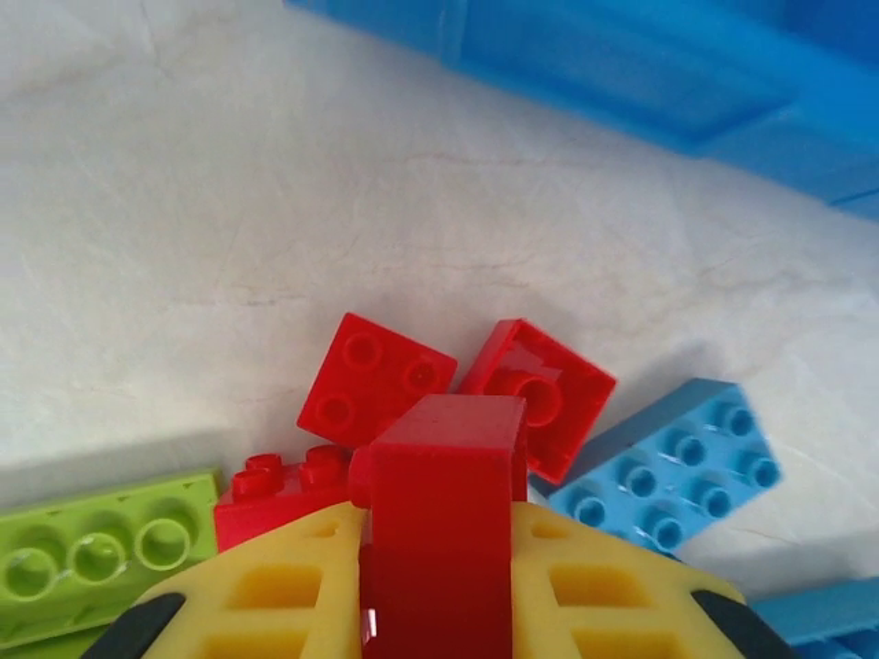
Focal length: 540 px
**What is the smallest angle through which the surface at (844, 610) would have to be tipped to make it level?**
83°.

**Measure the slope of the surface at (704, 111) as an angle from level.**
86°.

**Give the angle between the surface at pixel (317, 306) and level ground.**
0°.

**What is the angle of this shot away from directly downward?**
8°.

